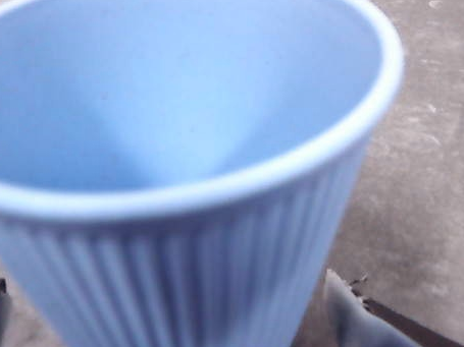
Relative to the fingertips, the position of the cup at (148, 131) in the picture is higher.
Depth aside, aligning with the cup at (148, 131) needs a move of 0.7cm to the left and 4.4cm up.
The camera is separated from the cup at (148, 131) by 13.3cm.
